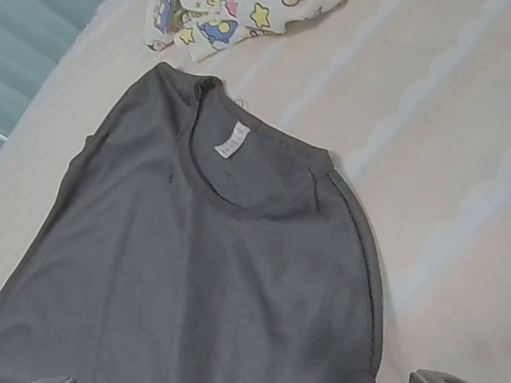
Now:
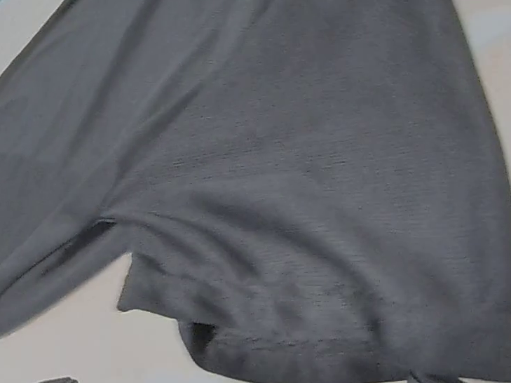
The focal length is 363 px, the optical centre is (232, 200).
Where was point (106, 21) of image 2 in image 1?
[83, 263]
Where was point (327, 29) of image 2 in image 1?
[247, 328]
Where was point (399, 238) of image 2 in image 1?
out of view
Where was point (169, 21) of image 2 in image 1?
[135, 281]
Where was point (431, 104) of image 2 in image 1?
out of view
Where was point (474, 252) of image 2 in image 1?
out of view
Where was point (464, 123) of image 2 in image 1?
out of view
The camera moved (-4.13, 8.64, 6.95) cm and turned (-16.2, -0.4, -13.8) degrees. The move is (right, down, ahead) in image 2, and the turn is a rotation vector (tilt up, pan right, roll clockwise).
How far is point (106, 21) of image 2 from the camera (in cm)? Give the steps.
Same point in image 1: (83, 263)
Lens distortion: too large to triangulate
Depth ≈ 30.4 cm
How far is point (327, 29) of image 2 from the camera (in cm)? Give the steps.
Same point in image 1: (247, 328)
Lens distortion: too large to triangulate
Depth ≈ 14.2 cm
